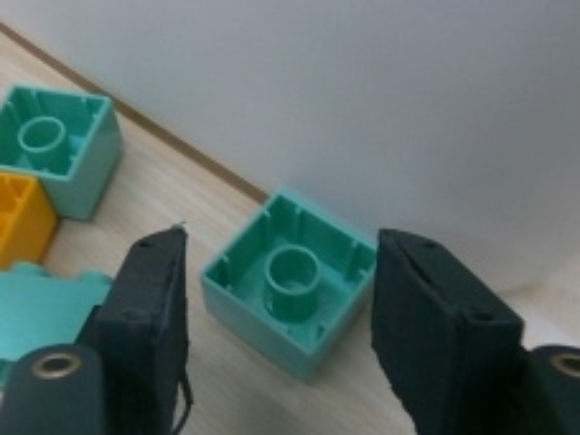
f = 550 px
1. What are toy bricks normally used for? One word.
Building
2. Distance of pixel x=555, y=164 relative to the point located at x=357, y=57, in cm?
about 3.8 cm
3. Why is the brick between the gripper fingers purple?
It isn't purple; the brick between the fingers is teal.
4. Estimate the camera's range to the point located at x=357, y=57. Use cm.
about 10.0 cm
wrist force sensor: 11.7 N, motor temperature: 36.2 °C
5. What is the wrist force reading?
11.7 N
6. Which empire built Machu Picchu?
Machu Picchu was built by the Inca Empire.
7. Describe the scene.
Two dark gripper fingers are positioned on either side of an upturned toy brick on a light wood-look surface. More toy bricks sit to the left, partly cut off by the edge of the photo. A plain, pale surface fills the background.
